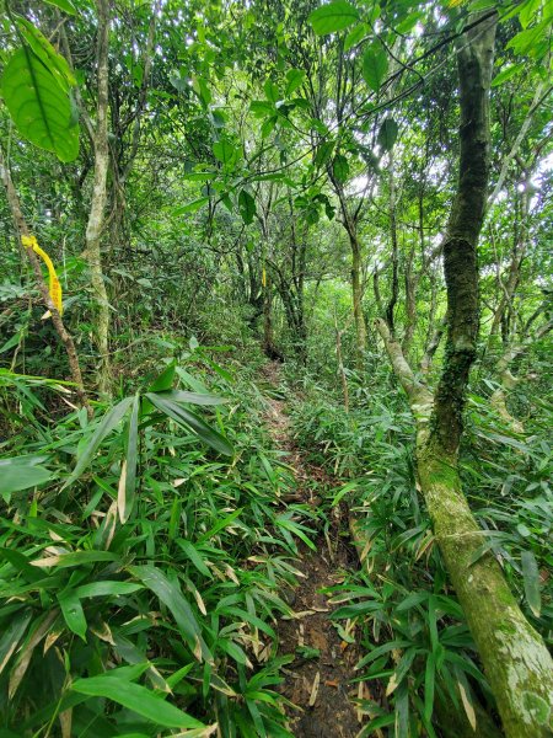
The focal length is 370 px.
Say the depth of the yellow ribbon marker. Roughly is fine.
The camera depth at the yellow ribbon marker is 88 cm.

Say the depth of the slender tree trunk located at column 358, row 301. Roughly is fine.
The camera depth at the slender tree trunk located at column 358, row 301 is 326 cm.

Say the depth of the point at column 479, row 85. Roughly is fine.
The camera depth at the point at column 479, row 85 is 110 cm.

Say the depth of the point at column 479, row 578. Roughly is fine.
The camera depth at the point at column 479, row 578 is 90 cm.

